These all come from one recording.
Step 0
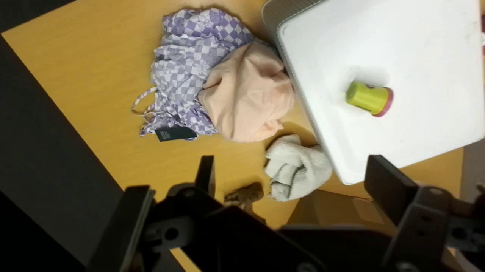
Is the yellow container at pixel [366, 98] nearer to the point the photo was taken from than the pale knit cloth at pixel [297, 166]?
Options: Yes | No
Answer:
Yes
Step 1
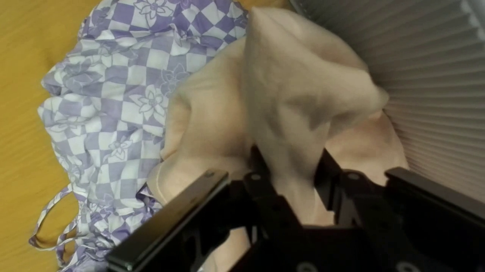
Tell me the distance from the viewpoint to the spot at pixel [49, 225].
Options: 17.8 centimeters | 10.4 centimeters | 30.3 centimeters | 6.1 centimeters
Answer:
30.3 centimeters
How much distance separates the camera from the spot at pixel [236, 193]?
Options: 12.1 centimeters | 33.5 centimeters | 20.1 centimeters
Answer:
12.1 centimeters
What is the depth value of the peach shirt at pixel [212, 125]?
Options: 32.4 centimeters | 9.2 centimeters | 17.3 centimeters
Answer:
17.3 centimeters
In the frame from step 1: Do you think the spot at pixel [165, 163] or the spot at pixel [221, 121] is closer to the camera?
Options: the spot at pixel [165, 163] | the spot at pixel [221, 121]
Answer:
the spot at pixel [221, 121]
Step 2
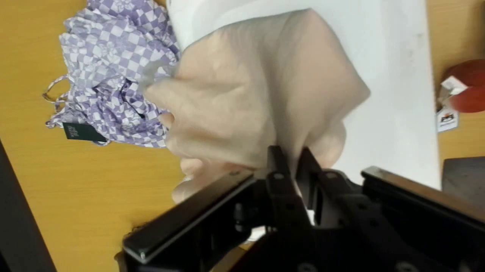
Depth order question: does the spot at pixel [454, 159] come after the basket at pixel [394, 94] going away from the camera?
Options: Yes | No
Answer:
Yes
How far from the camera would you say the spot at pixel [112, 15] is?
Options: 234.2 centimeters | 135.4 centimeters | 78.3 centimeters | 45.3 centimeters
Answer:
45.3 centimeters
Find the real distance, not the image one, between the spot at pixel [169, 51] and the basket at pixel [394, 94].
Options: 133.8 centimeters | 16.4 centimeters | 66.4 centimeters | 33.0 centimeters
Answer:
33.0 centimeters
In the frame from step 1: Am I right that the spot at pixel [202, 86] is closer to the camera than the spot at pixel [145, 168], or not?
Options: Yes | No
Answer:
Yes
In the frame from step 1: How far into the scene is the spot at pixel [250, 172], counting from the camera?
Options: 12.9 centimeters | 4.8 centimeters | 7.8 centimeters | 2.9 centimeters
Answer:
12.9 centimeters
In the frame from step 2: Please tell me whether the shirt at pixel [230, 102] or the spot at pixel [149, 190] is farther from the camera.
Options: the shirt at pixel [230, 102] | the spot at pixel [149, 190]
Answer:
the spot at pixel [149, 190]
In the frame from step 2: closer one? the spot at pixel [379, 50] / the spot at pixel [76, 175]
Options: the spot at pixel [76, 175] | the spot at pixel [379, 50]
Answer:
the spot at pixel [379, 50]
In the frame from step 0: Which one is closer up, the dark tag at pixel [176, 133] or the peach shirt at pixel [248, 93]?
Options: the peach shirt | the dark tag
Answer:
the peach shirt
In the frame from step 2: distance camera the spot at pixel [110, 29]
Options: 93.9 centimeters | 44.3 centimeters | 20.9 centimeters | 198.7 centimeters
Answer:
44.3 centimeters
